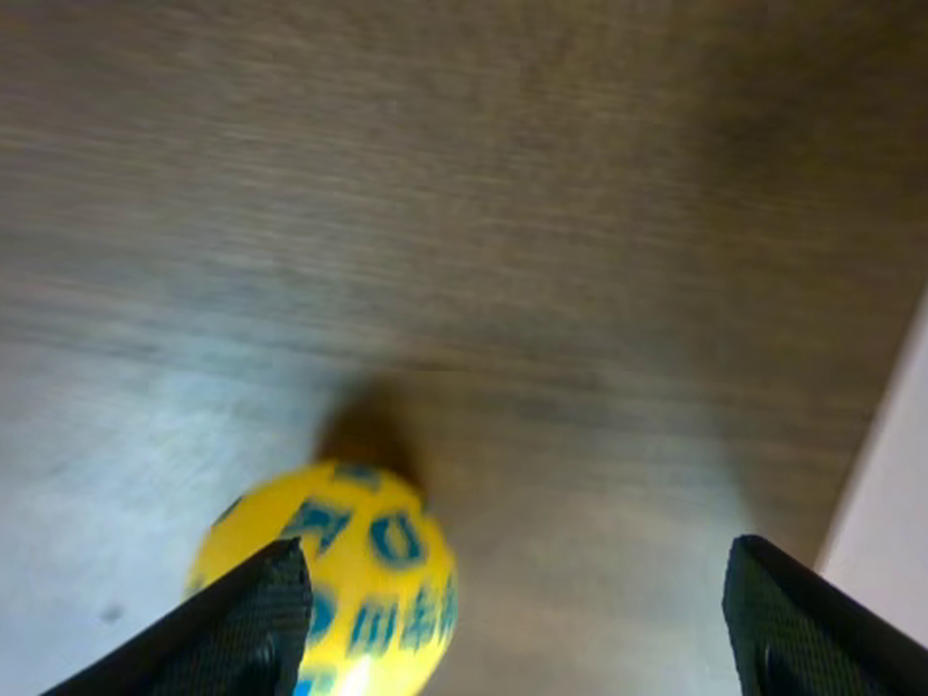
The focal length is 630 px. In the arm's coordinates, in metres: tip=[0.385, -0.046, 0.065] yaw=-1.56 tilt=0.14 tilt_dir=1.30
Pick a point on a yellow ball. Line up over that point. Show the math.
Yellow ball: at (379, 559)
Going straight down, the gripper lands at: (557, 366)
Gap right in the image ≈ -0.035 m
Gap up in the image ≈ -0.031 m
Image right, in the arm's axes = (cos(yaw), sin(yaw)) = (cos(-1.56), sin(-1.56)) = (0.011, -1.000)
Image up, in the arm's axes = (-sin(yaw), cos(yaw)) = (1.000, 0.011)
Move = gap right × image right + gap up × image up = -0.035 × (0.011, -1.000) + (-0.031) × (1.000, 0.011) = (-0.031, 0.035) m
New position = tip + move = (0.385, -0.046) + (-0.031, 0.035) = (0.354, -0.011) m
Distance to move = √((-0.031)² + 0.035²) = 0.047 m
Lined up to begin with (within 0.02 m)? 0.047 ≥ 0.02, so no
